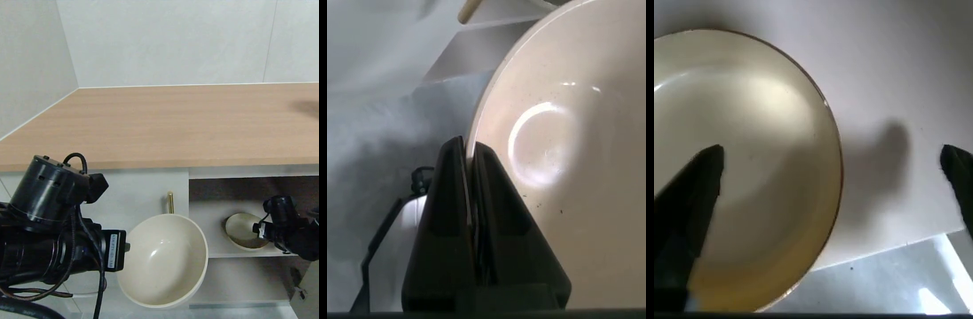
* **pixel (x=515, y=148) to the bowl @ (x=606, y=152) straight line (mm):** 62
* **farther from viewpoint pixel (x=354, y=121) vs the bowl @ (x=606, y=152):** pixel (x=354, y=121)
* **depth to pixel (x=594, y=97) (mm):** 195
